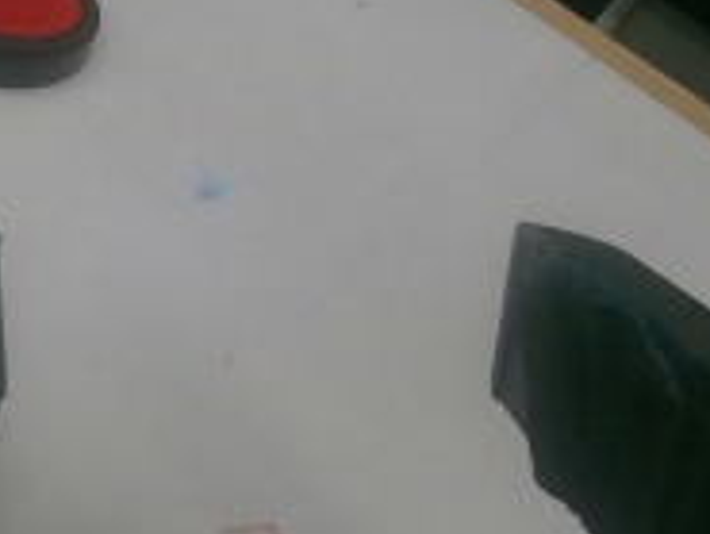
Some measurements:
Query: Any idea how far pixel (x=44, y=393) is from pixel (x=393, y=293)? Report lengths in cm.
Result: 11.0
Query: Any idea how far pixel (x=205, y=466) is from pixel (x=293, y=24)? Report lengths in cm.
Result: 20.5
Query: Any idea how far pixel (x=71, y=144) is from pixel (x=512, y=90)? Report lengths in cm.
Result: 21.3
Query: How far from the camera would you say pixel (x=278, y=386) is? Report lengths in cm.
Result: 20.4
